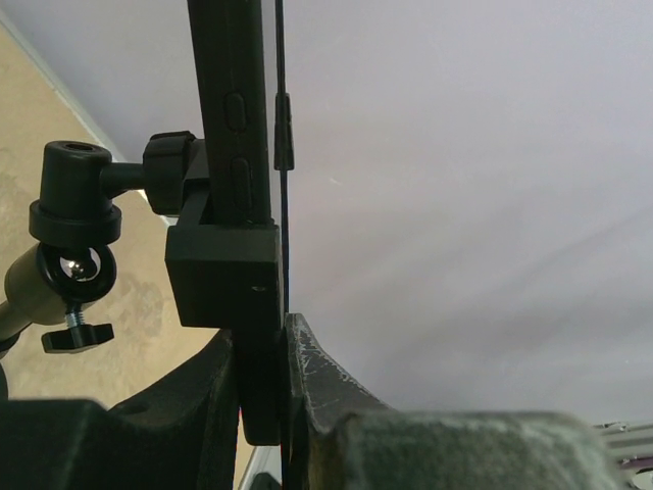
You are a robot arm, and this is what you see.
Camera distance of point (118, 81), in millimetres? From the viewpoint of this photo, point (118, 81) is 464 mm away.
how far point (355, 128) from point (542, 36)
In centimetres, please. The direct distance between point (355, 128) and point (542, 36) works out to 16.9 cm.
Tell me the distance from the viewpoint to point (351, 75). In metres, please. The camera is separated from point (351, 75) by 0.410 m.
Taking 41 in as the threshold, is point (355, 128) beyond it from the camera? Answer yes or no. no
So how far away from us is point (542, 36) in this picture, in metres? From where the picture was taken, point (542, 36) is about 0.363 m away.
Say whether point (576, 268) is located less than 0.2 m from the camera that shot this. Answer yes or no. no
